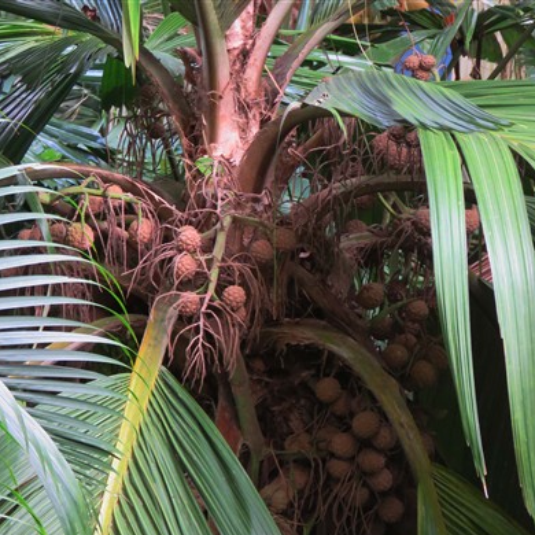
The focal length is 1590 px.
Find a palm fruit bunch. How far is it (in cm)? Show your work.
Location: (398, 150)
Edge pixels: (375, 136), (421, 163)
Apparent size = sqrt((421 - 375)^2 + (163 - 136)^2) = 53 px
Actual size: about 12.3 cm
Depth = focal length * actual size / apparent size = 1590 * 12.3 / 53 = 369.0 cm
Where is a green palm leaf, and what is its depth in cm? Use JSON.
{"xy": [515, 307], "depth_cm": 299.7}
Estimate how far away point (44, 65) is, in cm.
460.1
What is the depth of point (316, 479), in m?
3.83
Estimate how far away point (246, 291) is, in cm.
368.4
